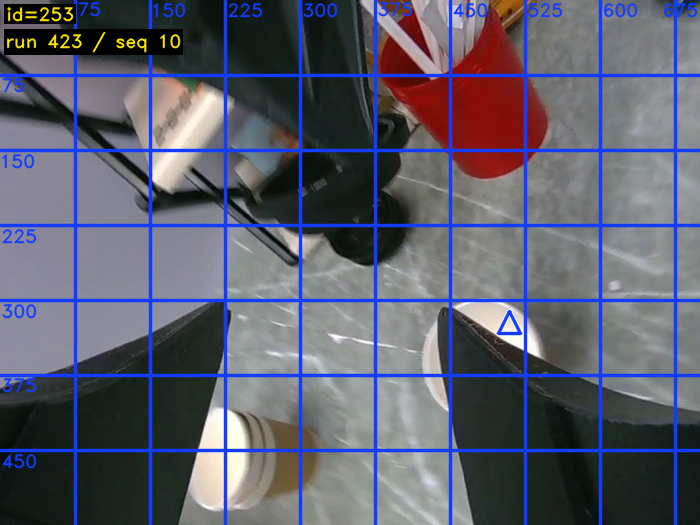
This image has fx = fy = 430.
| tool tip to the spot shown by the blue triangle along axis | 87 millimeters |
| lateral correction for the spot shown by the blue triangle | Right |
